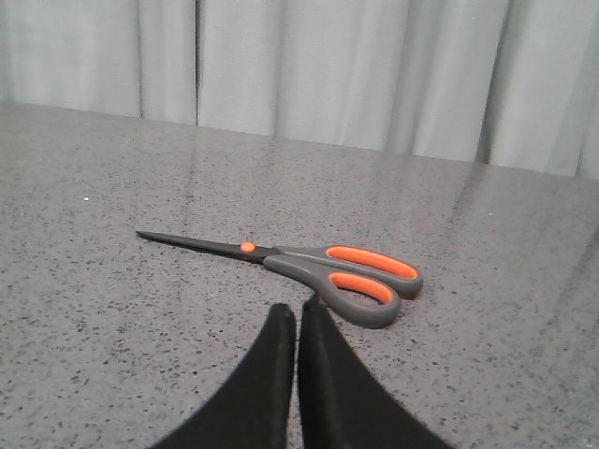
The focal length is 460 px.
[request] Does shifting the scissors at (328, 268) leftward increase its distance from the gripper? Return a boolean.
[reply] false
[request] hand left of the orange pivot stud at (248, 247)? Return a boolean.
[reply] false
